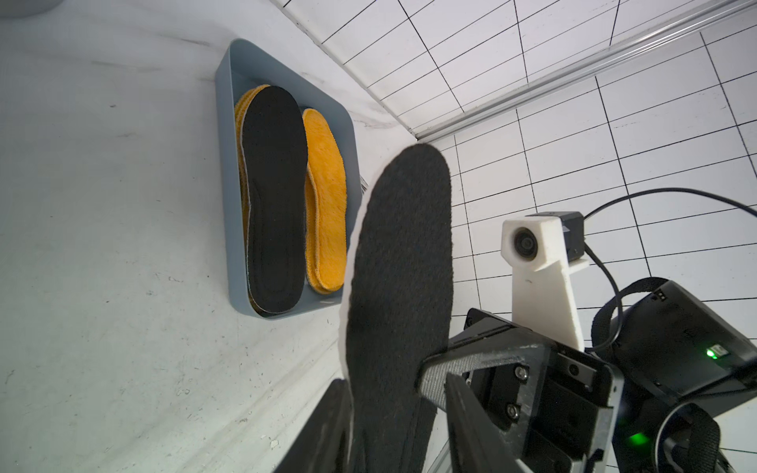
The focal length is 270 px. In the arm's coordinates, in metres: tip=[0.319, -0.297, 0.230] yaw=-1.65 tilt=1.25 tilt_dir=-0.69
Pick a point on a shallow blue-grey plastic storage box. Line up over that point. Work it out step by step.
Shallow blue-grey plastic storage box: at (248, 67)
Going straight down, the gripper lands at: (139, 375)
Error right in the picture ≈ -0.002 m
Error up in the picture ≈ 0.287 m
Picture right, in the arm's axes = (cos(yaw), sin(yaw)) = (cos(-1.65), sin(-1.65)) = (-0.079, -0.997)
Picture up, in the arm's axes = (-sin(yaw), cos(yaw)) = (0.997, -0.079)
Move = error right * picture right + error up * picture up = -0.002 * (-0.079, -0.997) + 0.287 * (0.997, -0.079) = (0.286, -0.021) m
Target = tip + move = (0.319, -0.297) + (0.286, -0.021) = (0.605, -0.318) m
Distance to move = sqrt(0.286^2 + (-0.021)^2) = 0.287 m
Already lined up (within 0.02 m)? 0.287 >= 0.02, so no
